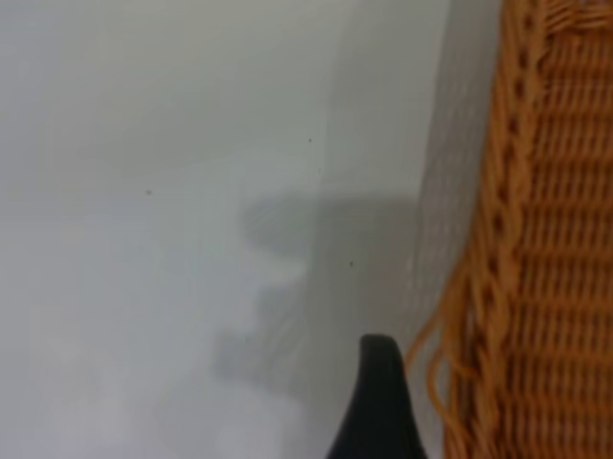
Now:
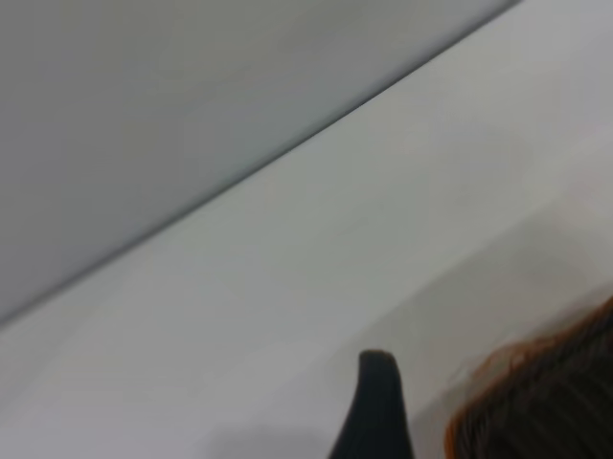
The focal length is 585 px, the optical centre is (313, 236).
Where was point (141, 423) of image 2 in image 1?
[60, 233]
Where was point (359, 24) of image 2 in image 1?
out of view
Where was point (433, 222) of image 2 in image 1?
out of view
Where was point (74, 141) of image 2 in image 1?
out of view
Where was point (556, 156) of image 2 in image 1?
out of view
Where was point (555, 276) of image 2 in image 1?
out of view
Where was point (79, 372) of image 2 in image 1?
out of view
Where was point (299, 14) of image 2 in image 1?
out of view
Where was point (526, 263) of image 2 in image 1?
out of view
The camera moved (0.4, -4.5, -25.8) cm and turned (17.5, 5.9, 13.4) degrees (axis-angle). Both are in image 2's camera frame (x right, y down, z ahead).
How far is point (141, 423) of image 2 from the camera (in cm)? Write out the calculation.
Match in image 1: (60, 233)
Lens distortion: small
Without the rotation = (60, 233) rotated by (-17.5, -5.9, -13.4) degrees = (-5, 496)
Shift in x = -5 - 141 = -146 px
Pixels from centre = -5 - 313 = -318 px
Depth = (focal length * move right - pixels from centre * move ahead) / shift = (585 * 0.4 - (-318) * (-25.8)) / (-146) = (234 - 8204.4) / (-146) = -7970.4 / (-146) = 54.6 cm
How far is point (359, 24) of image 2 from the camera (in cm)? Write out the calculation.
Match in image 1: out of view, so can't triangulate
Estimated depth ≈ 58.1 cm
